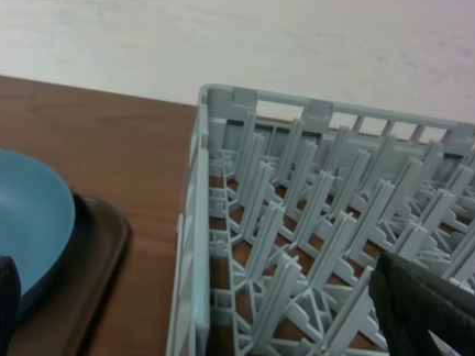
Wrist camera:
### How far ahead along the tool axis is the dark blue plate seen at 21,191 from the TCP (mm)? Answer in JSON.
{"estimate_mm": 213}

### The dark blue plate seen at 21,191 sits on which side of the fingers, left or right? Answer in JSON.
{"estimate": "left"}

